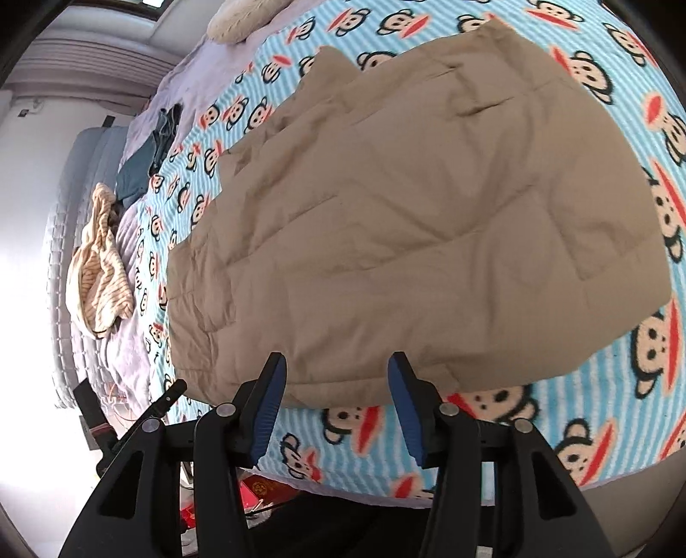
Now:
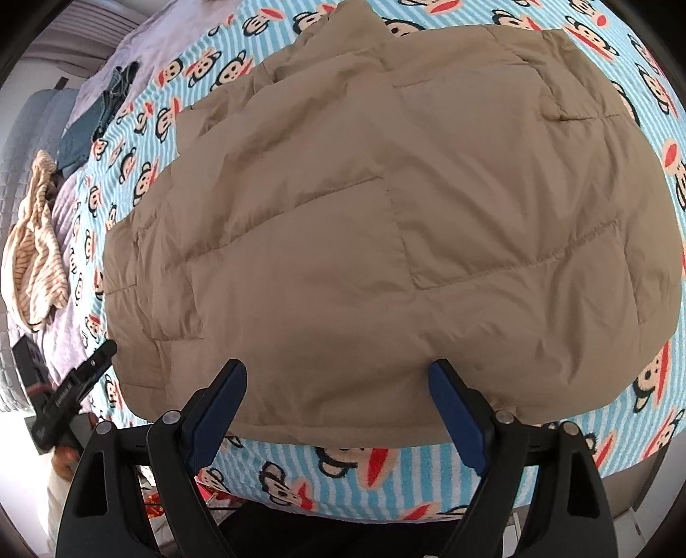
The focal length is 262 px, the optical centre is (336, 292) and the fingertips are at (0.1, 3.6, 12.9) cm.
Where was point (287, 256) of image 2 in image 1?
[285, 256]
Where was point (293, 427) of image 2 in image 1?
[292, 386]
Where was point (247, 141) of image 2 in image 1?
[259, 181]
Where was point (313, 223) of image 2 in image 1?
[298, 232]
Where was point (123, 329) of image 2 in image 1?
[182, 326]
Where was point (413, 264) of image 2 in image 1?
[358, 251]
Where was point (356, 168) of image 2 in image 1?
[322, 191]
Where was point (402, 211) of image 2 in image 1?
[349, 216]
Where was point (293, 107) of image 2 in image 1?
[285, 153]
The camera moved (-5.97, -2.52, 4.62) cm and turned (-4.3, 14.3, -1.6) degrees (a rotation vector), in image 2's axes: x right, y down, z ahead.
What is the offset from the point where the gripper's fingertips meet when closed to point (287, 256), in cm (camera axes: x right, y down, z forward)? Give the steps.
In image 1: (285, 256)
Lens distortion: small
With the camera's turn undone = (285, 256) rotated by (4.3, -14.3, 1.6) degrees = (212, 229)
Shift in x = 212 − 287 = -75 px
Pixels from centre = 212 − 336 = -124 px
Depth = (focal length × move right − pixels from centre × move ahead) / shift = (262 × (-5.97) − (-124) × 4.62) / (-75) = (-1564.14 − (-572.88)) / (-75) = -991.26 / (-75) = 13.2 cm
Right of the camera = (x − centre x) × depth / focal length = (287 − 336) × 13.2 / 262 = -2.5 cm
Down from the camera = (y − centre y) × depth / focal length = (256 − 292) × 13.2 / 262 = -1.8 cm
From the fingertips = (right, down, depth) − fingertips = (-2.5, -1.8, 13.2) − (0.1, 3.6, 12.9) = (-2.6, -5.4, 0.3) cm
Between the fingers? no
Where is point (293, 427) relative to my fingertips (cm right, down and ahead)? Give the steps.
In image 1: (292, 386)
Lens distortion: significant, but it mostly cancels in the depth
With the camera's turn undone = (292, 386) rotated by (4.3, -14.3, 1.6) degrees = (220, 368)
Shift in x = 220 − 293 = -73 px
Pixels from centre = 220 − 336 = -116 px
Depth = (focal length × move right − pixels from centre × move ahead) / shift = (262 × (-5.97) − (-116) × 4.62) / (-73) = (-1564.14 − (-535.92)) / (-73) = -1028.22 / (-73) = 14.1 cm
Right of the camera ≈ -2.5 cm
Down from the camera ≈ 8.1 cm
From the fingertips = (right, down, depth) − fingertips = (-2.5, 8.1, 14.1) − (0.1, 3.6, 12.9) = (-2.6, 4.5, 1.2) cm
Between the fingers? no
